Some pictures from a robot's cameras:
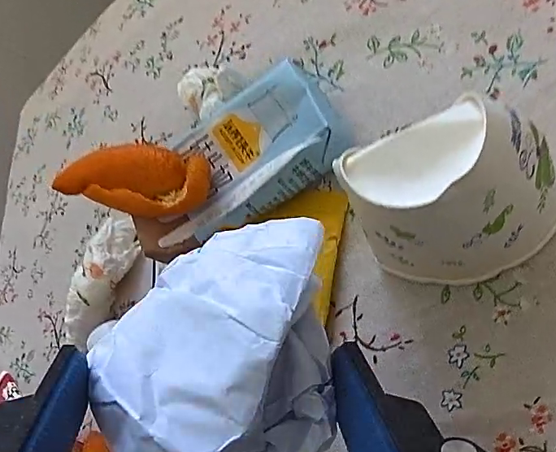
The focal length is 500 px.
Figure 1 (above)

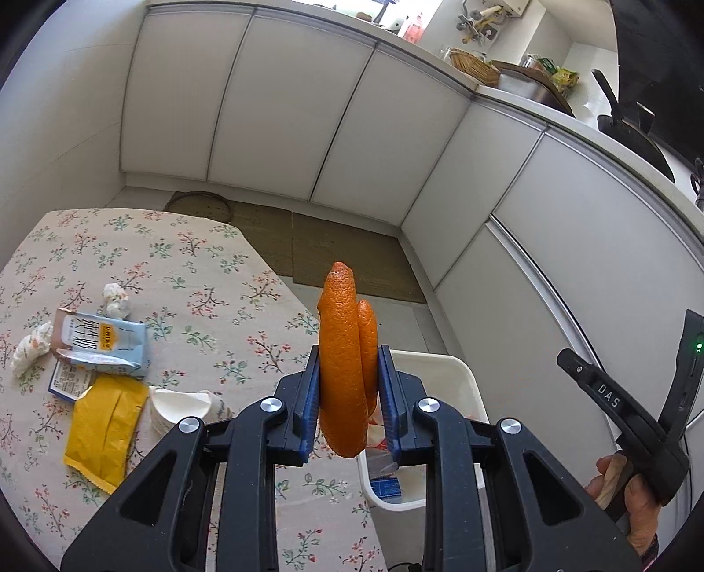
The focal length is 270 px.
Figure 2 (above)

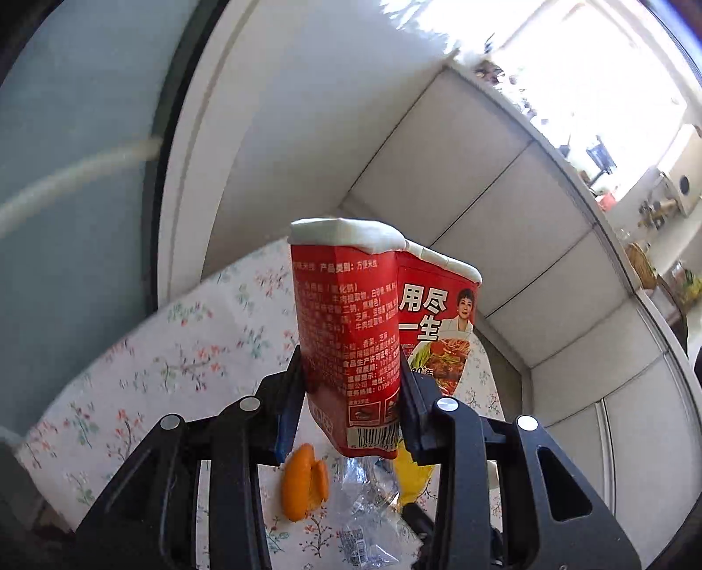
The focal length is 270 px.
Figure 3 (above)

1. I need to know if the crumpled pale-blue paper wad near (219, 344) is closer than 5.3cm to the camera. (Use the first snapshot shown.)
No
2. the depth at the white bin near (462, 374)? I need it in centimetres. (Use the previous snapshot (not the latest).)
The picture puts the white bin near (462, 374) at a depth of 41.4cm.
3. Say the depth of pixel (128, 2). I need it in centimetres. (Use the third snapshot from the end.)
Judging by eye, pixel (128, 2) is 42.1cm from the camera.
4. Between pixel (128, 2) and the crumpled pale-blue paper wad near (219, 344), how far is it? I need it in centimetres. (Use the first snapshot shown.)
A straight line from the crumpled pale-blue paper wad near (219, 344) to pixel (128, 2) would be 41.9cm long.
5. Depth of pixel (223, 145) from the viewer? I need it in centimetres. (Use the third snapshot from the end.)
In camera coordinates, pixel (223, 145) has a depth of 25.3cm.
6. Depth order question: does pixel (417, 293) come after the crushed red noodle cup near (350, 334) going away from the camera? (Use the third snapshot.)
Yes
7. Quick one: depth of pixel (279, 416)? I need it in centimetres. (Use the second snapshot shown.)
The depth of pixel (279, 416) is 7.3cm.
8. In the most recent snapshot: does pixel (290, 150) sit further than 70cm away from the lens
No
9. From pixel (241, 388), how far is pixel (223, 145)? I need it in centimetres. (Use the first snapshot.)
A string stretched from pixel (241, 388) to pixel (223, 145) would measure 18.0cm.
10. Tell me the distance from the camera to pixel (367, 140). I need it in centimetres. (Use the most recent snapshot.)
Seen from the camera, pixel (367, 140) lies at a depth of 78.2cm.
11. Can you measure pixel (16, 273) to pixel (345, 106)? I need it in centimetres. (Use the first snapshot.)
From pixel (16, 273) to pixel (345, 106) it is 33.7cm.
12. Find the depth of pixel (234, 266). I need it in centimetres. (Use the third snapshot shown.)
Looking through the camera, pixel (234, 266) is about 34.4cm away.
